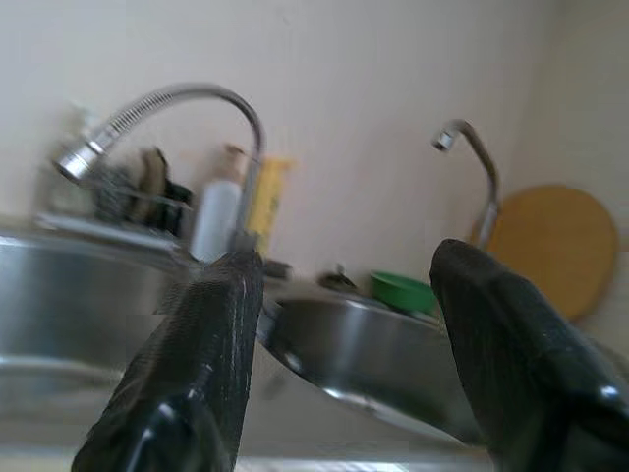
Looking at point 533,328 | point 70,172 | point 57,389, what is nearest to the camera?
point 533,328

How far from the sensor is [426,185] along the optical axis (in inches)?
32.52

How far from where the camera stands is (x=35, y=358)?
1.674ft

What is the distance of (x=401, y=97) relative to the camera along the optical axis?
798mm

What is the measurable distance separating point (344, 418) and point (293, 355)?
12.93 inches

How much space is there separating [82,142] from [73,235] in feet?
0.730

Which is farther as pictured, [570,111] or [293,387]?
[570,111]

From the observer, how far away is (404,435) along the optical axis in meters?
0.276

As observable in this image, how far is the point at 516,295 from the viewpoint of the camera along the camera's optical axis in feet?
0.224

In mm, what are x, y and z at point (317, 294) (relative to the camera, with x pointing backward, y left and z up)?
(-664, -4, -105)

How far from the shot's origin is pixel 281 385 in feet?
1.003

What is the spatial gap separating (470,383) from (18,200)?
2.297ft

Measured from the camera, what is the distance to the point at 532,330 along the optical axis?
6.1 centimetres

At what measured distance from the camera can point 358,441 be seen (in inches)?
9.90

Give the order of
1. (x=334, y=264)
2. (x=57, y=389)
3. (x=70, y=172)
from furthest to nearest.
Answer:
(x=334, y=264) > (x=57, y=389) > (x=70, y=172)

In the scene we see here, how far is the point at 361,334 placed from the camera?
656 mm

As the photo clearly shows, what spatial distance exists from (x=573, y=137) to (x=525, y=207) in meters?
0.166

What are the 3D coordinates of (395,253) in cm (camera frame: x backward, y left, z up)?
(-81.8, -16.5, -4.5)

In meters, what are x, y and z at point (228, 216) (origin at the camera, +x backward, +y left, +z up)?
(-0.627, 0.137, 0.023)

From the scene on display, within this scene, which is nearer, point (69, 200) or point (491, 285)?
point (491, 285)

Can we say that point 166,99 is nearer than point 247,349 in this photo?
No

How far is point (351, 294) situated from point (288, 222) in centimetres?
17.3

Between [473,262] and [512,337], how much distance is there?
25 mm
